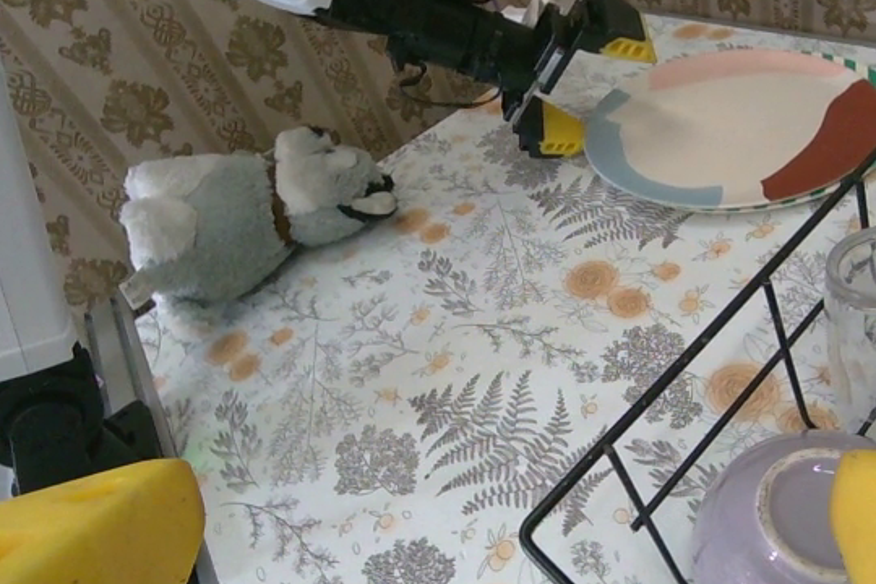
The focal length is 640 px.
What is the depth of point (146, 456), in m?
0.471
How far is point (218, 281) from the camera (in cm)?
57.0
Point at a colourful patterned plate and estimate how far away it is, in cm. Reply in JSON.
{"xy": [732, 130], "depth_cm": 56.7}
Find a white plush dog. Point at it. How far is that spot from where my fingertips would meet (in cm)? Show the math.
Where the fingertips would meet: at (515, 485), depth: about 9.3 cm
White plush dog: at (213, 221), depth: about 56.0 cm
Ahead = object depth - fingertip depth = 56.0 - 9.3 = 46.7 cm
Right of the fingertips: about -26.3 cm
Down from the fingertips: about -5.6 cm
Total distance = sqrt(ahead^2 + right^2 + down^2) = sqrt(46.7^2 + (-26.3)^2 + (-5.6)^2) = 53.9 cm
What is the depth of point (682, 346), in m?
0.416
